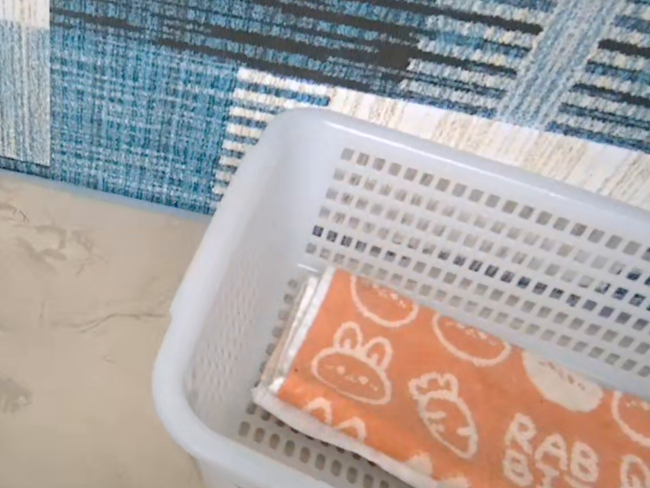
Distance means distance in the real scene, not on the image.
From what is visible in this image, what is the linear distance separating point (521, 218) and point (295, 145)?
5.87 inches

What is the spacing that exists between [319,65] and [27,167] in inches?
9.86

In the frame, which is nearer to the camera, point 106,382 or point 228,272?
point 228,272

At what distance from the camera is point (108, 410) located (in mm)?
350

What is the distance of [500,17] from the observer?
45.4cm

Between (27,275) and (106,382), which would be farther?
(27,275)

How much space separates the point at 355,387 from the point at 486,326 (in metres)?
0.13

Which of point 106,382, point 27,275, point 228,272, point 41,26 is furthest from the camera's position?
point 41,26

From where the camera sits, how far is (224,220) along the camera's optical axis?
34.0cm

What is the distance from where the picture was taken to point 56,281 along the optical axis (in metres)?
0.40

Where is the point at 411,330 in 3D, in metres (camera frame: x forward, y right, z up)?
(0.442, 0.052, -0.056)

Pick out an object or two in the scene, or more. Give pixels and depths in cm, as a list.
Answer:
- orange towel (520, 436): 41.5 cm

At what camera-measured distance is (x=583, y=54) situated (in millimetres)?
471

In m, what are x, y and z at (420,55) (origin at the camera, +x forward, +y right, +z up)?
(0.465, 0.055, 0.115)

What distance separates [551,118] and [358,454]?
0.847 feet

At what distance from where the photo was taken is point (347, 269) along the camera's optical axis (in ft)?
1.56

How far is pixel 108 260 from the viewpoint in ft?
1.41

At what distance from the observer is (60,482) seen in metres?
0.31
